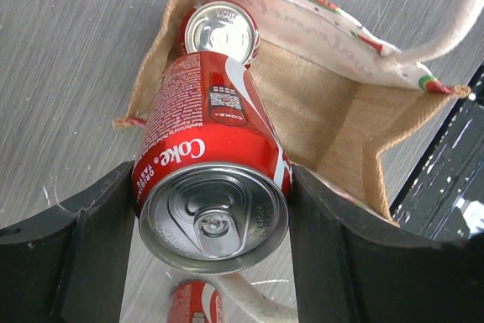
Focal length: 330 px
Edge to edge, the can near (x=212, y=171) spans 2.2 in.
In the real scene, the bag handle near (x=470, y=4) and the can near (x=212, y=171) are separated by 5.4 in, point to point.
